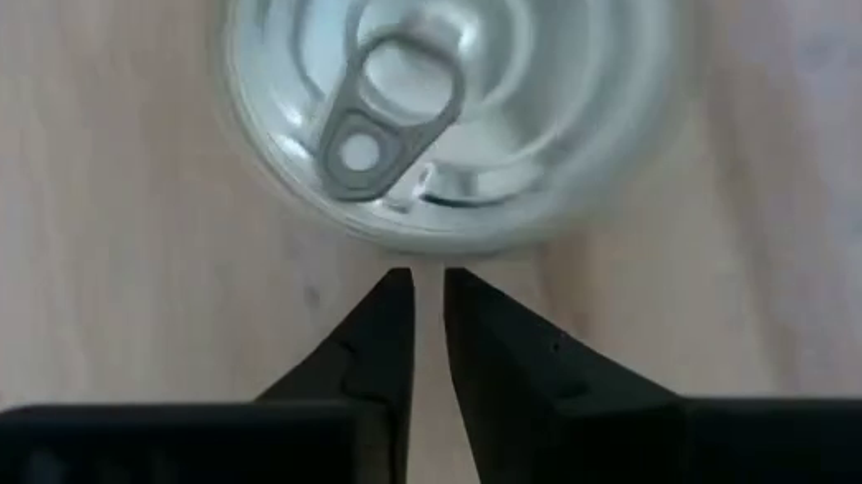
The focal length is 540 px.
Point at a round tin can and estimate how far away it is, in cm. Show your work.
Pixel: (459, 37)
Endpoints: (224, 72), (688, 72)
Span in pixels = 688 - 224 = 464 px
Real span ≈ 10.9 cm
Distance = focal length × real span / span in pixels = 540 × 10.9 / 464 = 12.7 cm
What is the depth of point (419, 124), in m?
0.118
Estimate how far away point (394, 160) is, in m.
0.117
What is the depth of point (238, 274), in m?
0.126
